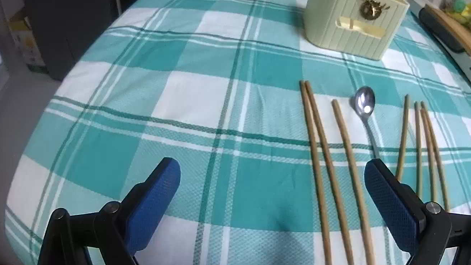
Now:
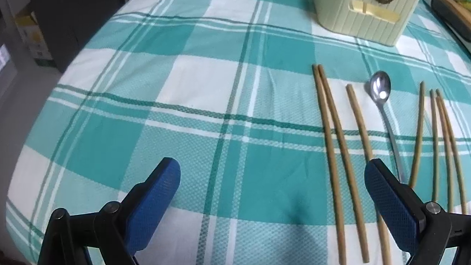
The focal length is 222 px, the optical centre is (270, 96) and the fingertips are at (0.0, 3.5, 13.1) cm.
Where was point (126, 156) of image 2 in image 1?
[124, 169]
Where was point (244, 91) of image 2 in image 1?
[235, 107]
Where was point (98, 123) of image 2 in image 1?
[96, 136]
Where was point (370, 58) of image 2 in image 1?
[356, 73]
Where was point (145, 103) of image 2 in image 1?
[141, 117]
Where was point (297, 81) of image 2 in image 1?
[285, 97]
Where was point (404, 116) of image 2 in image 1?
[388, 128]
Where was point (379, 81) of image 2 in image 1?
[364, 96]
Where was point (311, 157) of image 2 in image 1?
[298, 170]
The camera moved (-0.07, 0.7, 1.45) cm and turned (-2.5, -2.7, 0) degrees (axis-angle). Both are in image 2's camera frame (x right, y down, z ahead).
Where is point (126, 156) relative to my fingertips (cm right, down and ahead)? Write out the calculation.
Match in image 1: (124, 169)
Lens distortion: too large to triangulate
Depth by eye ~ 16.5 cm
Right of the camera ~ -13.1 cm
Down from the camera ~ 5.5 cm
From the fingertips = (right, down, depth) - fingertips = (-13.1, 5.5, 16.5) - (0.0, 3.5, 13.1) = (-13.1, 2.0, 3.4) cm
Would the fingertips close on that exact spot? no
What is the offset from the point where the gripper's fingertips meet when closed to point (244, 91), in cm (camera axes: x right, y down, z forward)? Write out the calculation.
Match in image 1: (235, 107)
Lens distortion: small
Corrected for the turn = (235, 107) rotated by (2.5, 2.7, 0) degrees = (246, 97)
Disparity in y = 97 - 91 = 6 px, too small to triangulate
Depth by eye ~ 23.7 cm
Right of the camera = (x - centre x) * depth / focal length = (244 - 270) * 23.7 / 222 = -2.8 cm
Down from the camera = (y - centre y) * depth / focal length = (91 - 96) * 23.7 / 222 = -0.5 cm
From the fingertips = (right, down, depth) - fingertips = (-2.8, -0.5, 23.7) - (0.0, 3.5, 13.1) = (-2.8, -4.0, 10.6) cm
Would the fingertips close on that exact spot? no
